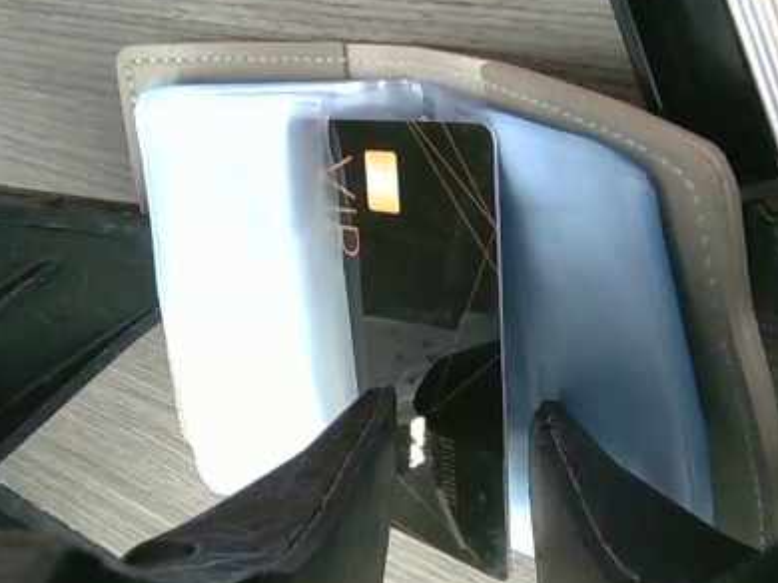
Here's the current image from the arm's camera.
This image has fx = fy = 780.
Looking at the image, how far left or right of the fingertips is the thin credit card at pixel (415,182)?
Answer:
Looks like 0.8 cm to the left.
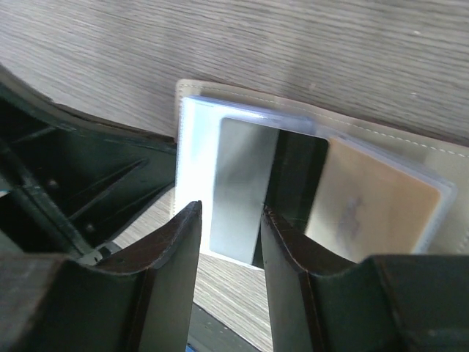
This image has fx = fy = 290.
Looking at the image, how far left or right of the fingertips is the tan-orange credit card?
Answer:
Looks like 6.1 cm to the right.
